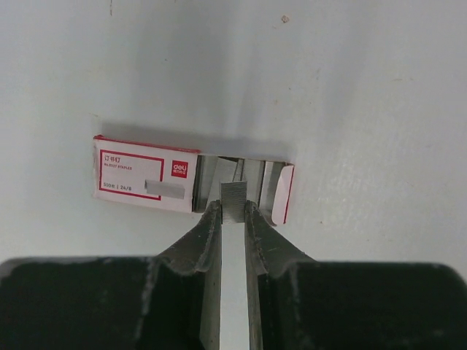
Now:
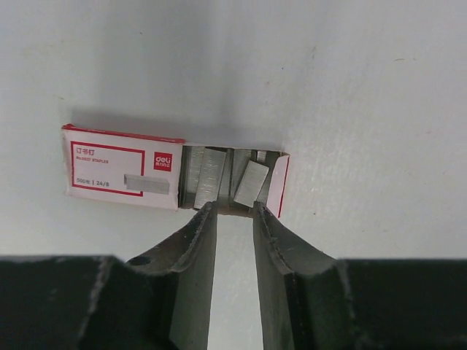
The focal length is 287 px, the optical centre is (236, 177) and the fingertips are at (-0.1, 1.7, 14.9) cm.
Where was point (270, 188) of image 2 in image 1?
[276, 195]
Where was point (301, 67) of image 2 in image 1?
[307, 87]
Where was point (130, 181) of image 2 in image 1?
[150, 186]
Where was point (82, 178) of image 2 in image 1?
[108, 182]
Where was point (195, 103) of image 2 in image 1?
[210, 118]
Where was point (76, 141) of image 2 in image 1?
[105, 149]
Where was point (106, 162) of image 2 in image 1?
[130, 168]
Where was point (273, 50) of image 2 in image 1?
[282, 72]
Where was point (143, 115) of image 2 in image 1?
[163, 128]
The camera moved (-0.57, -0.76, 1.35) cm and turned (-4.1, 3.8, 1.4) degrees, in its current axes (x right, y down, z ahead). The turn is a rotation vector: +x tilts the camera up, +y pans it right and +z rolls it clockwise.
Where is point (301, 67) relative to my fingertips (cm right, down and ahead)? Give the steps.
Same point in image 1: (307, 87)
Lens distortion: small
Corrected for the turn = (307, 87) rotated by (4.1, -3.8, -1.4) degrees = (286, 64)
Disparity in x = 286 - 301 = -15 px
Pixels from centre = 286 - 236 = 50 px
Depth = (focal length * move right - pixels from centre * move ahead) / disparity = (287 * (-0.57) - 50 * 1.35) / (-15) = (-163.59 - 67.5) / (-15) = -231.09 / (-15) = 15.4 cm
Right of the camera = (x - centre x) * depth / focal length = (301 - 236) * 15.4 / 287 = 3.5 cm
Down from the camera = (y - centre y) * depth / focal length = (67 - 177) * 15.4 / 287 = -5.9 cm
Offset = (right, down, depth) - fingertips = (3.5, -5.9, 15.4) - (-0.1, 1.7, 14.9) = (3.6, -7.6, 0.5) cm
Would the fingertips close on that exact spot? no
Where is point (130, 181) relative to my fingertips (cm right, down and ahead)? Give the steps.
Same point in image 1: (150, 186)
Lens distortion: small
Corrected for the turn = (150, 186) rotated by (4.1, -3.8, -1.4) degrees = (129, 168)
Disparity in y = 168 - 181 = -13 px
Pixels from centre = 168 - 177 = -9 px
Depth = (focal length * move down - pixels from centre * move ahead) / disparity = (287 * (-0.76) - (-9) * 1.35) / (-13) = (-218.12 - (-12.15)) / (-13) = -205.97 / (-13) = 15.8 cm
Right of the camera = (x - centre x) * depth / focal length = (130 - 236) * 15.8 / 287 = -5.8 cm
Down from the camera = (y - centre y) * depth / focal length = (181 - 177) * 15.8 / 287 = 0.2 cm
Offset = (right, down, depth) - fingertips = (-5.8, 0.2, 15.8) - (-0.1, 1.7, 14.9) = (-5.7, -1.5, 0.9) cm
Would the fingertips close on that exact spot? no
